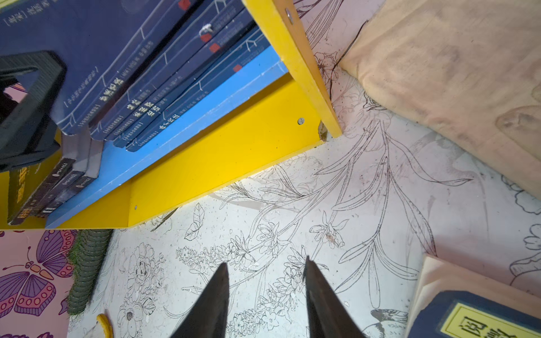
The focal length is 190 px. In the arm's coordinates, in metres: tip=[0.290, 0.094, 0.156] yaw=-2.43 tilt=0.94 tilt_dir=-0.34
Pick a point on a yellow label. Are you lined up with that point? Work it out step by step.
Yellow label: pixel (468, 323)
Where the gripper would land, going straight down: (337, 249)
Offset right in the image ≈ 0.088 m
Offset up in the image ≈ -0.037 m
Image right, in the arm's axes = (cos(yaw), sin(yaw)) = (cos(-2.43), sin(-2.43)) = (-0.757, -0.653)
Image up, in the arm's axes = (-sin(yaw), cos(yaw)) = (0.653, -0.757)
Move = offset right * image right + offset up * image up = 0.088 * (-0.757, -0.653) + (-0.037) * (0.653, -0.757) = (-0.091, -0.029) m
Goal = tip + move = (0.290, 0.094) + (-0.091, -0.029) = (0.199, 0.065) m
Length of the move = sqrt((-0.091)^2 + (-0.029)^2) = 0.096 m
Lined up (within 0.02 m)? 0.096 >= 0.02, so no
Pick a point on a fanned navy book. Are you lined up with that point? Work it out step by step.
Fanned navy book: pixel (98, 34)
Where the gripper would land, going straight down: (337, 249)
Offset right in the image ≈ -0.096 m
Offset up in the image ≈ 0.144 m
Image right, in the arm's axes = (cos(yaw), sin(yaw)) = (cos(-2.43), sin(-2.43)) = (-0.757, -0.653)
Image up, in the arm's axes = (-sin(yaw), cos(yaw)) = (0.653, -0.757)
Move = offset right * image right + offset up * image up = -0.096 * (-0.757, -0.653) + 0.144 * (0.653, -0.757) = (0.167, -0.046) m
Goal = tip + move = (0.290, 0.094) + (0.167, -0.046) = (0.457, 0.048) m
Length of the move = sqrt(0.167^2 + (-0.046)^2) = 0.173 m
Lined up (within 0.02 m)? 0.173 >= 0.02, so no
